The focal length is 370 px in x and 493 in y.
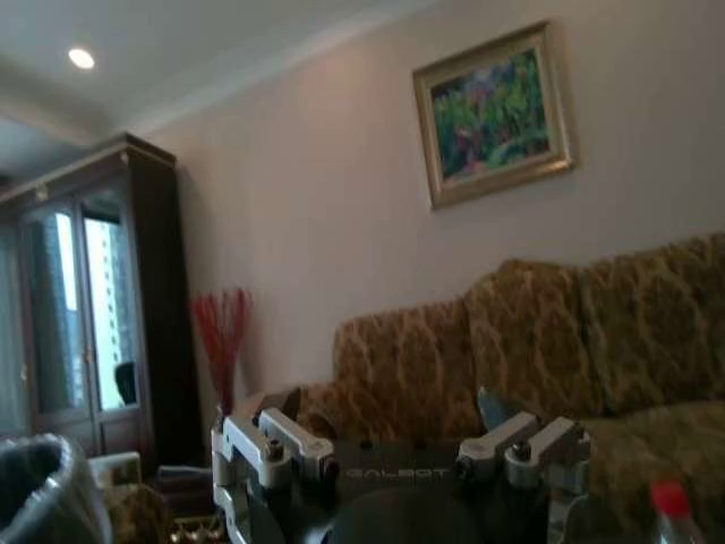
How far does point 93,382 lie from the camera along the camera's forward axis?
241.5 cm

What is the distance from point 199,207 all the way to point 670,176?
9.599 ft

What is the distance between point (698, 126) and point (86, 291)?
12.048ft

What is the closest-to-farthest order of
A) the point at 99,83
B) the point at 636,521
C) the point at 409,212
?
the point at 636,521
the point at 409,212
the point at 99,83

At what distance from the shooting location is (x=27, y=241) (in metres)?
2.63

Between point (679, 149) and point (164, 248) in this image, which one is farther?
point (164, 248)

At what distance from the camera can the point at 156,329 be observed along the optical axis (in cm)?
240.2

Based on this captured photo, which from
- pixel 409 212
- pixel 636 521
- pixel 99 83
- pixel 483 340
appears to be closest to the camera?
pixel 636 521

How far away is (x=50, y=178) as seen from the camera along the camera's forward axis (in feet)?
8.37

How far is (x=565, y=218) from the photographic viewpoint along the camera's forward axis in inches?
80.05

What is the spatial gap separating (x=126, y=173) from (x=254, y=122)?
85.7cm

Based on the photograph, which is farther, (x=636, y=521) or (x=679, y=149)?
(x=679, y=149)

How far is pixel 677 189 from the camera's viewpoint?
1.88 m

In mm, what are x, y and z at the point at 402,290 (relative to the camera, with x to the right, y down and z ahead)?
(233, 57, 2272)

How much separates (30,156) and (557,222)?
12.367 feet

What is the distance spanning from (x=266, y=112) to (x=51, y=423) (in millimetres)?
2152

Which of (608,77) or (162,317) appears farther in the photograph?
(162,317)

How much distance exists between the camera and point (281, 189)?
2535 mm

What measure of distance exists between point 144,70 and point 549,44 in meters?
2.67

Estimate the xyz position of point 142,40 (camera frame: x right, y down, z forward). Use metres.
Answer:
(-1.435, -1.151, 2.367)

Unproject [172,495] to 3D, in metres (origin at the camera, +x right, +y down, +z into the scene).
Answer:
(-0.877, 0.746, 1.675)

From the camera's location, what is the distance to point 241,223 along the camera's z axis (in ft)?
8.59

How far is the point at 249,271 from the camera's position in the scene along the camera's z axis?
258.2 centimetres
